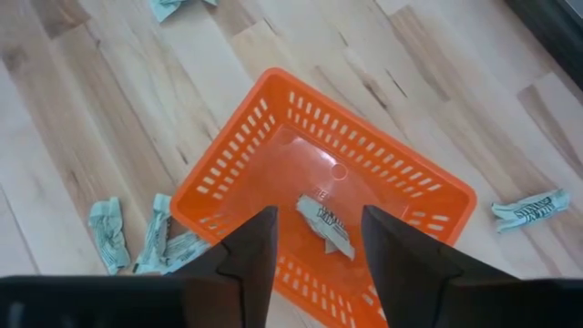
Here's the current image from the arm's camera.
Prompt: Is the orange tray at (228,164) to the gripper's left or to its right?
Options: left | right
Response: left

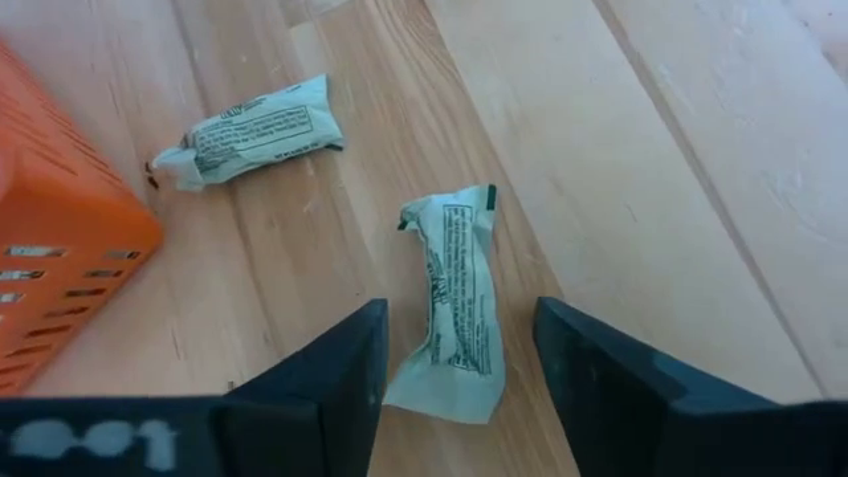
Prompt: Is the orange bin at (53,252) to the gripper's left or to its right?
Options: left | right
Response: left

